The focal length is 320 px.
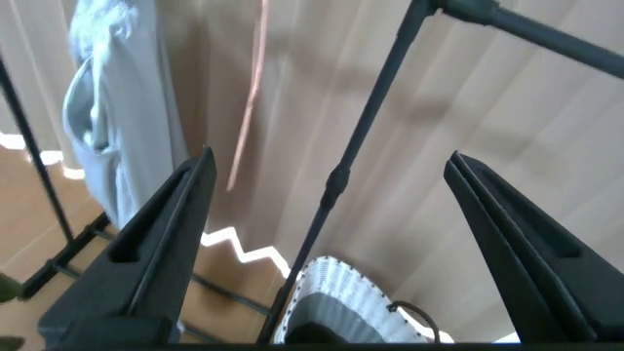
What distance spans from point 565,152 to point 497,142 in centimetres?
12.9

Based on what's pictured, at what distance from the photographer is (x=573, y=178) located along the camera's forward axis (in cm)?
67.5

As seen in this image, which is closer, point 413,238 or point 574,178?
point 574,178

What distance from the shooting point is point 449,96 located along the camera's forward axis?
2.038ft

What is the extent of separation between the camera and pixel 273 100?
720 millimetres

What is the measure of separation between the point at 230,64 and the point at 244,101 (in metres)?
0.091

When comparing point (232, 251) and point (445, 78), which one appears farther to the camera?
point (232, 251)

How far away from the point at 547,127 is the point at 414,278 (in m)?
0.615

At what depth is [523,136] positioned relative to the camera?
642mm

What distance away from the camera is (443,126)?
66.7cm

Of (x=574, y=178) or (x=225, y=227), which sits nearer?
(x=574, y=178)

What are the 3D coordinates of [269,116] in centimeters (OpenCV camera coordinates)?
(-9.6, -14.0, 75.4)

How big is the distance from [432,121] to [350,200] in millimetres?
315

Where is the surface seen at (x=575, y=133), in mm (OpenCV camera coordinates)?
(512, -82, 610)

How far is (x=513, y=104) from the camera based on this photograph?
1.976 feet

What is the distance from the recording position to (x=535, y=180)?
2.314 ft

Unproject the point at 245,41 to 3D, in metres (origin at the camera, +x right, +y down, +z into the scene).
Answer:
(-0.131, -0.270, 0.640)

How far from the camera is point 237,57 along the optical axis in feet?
2.194

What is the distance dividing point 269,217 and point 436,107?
614mm

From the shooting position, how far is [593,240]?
752mm

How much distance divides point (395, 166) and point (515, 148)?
0.249 m
